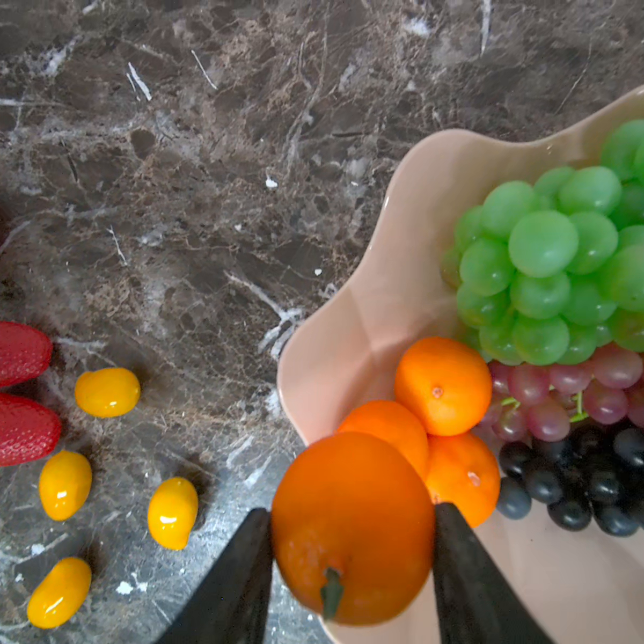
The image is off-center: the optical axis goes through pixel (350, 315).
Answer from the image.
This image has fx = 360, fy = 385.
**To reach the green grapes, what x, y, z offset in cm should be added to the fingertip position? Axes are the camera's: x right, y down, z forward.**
7.3, -7.0, 1.5

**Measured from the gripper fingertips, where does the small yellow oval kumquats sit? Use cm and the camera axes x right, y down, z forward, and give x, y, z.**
-14.1, -1.1, 11.1

